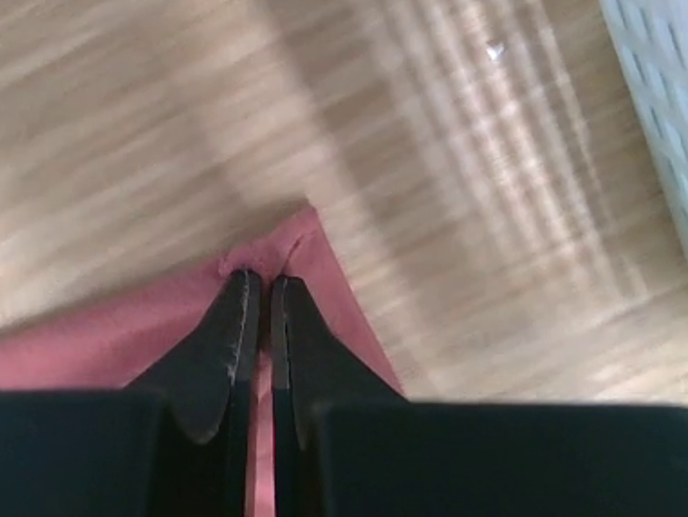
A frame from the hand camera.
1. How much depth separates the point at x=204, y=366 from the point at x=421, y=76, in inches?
2.0
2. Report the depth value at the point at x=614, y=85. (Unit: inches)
5.9
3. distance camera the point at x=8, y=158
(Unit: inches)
5.4
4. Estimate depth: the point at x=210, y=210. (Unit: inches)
5.8
